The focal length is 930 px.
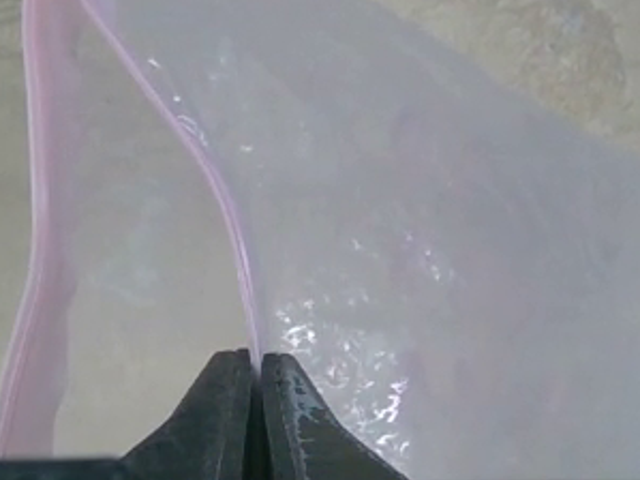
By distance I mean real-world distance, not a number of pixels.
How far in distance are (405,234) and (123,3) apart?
17.1 cm

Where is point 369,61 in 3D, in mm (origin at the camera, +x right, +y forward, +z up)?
(23, 440, 86)

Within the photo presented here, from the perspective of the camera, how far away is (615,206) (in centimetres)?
44.3

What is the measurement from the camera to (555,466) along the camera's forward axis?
414mm

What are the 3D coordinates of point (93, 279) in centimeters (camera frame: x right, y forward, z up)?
(-10.0, 40.6, -1.7)

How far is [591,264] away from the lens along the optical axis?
0.434 meters

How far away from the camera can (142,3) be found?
431 millimetres

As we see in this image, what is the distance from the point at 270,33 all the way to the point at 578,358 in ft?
0.669

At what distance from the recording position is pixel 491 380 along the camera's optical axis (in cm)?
41.4

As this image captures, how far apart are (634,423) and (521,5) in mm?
203

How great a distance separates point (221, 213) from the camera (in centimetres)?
40.9

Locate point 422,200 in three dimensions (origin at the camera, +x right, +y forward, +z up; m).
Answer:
(0.046, 0.423, 0.019)

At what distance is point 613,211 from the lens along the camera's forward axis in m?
0.442

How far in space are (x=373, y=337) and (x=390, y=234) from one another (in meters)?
0.046

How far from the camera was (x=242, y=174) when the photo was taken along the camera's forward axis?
0.414 meters

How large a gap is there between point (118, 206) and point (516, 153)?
0.186 metres

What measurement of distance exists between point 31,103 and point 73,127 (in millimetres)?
23

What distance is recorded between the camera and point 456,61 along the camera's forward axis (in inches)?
17.74
